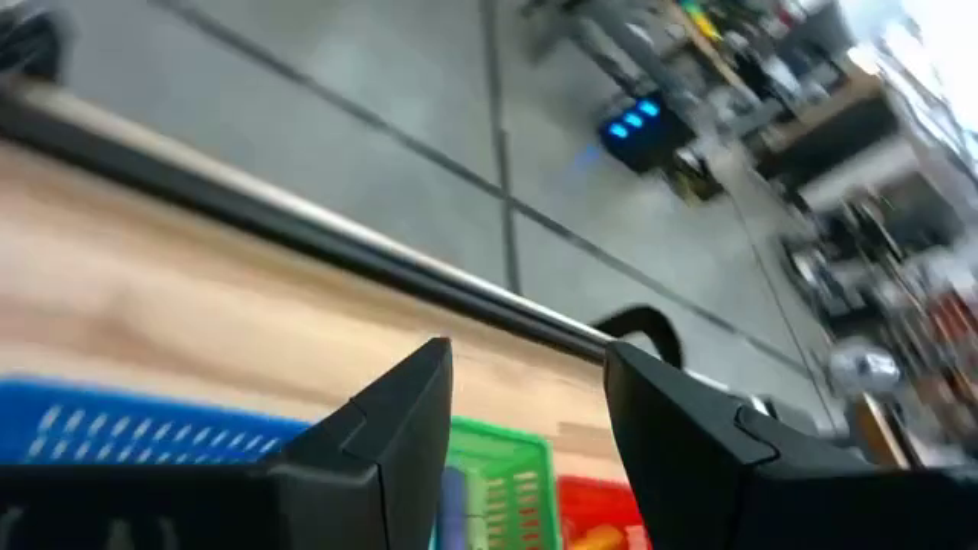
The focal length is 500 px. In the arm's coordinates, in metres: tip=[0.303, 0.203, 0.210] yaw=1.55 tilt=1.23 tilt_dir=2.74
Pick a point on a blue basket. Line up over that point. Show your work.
Blue basket: pixel (69, 425)
Spot straight below the gripper: (187, 535)
Gap right in the image ≈ -0.062 m
Gap up in the image ≈ 0.019 m
Image right, in the arm's axes = (cos(yaw), sin(yaw)) = (cos(1.55), sin(1.55)) = (0.021, 1.000)
Image up, in the arm's axes = (-sin(yaw), cos(yaw)) = (-1.000, 0.021)
Move = gap right · image right + gap up · image up = -0.062 · (0.021, 1.000) + 0.019 · (-1.000, 0.021) = (-0.020, -0.062) m
New position = tip + move = (0.303, 0.203) + (-0.020, -0.062) = (0.283, 0.141) m
Distance to move = √((-0.020)² + (-0.062)²) = 0.065 m
Lined up before moving (within 0.02 m)? 0.065 ≥ 0.02, so no
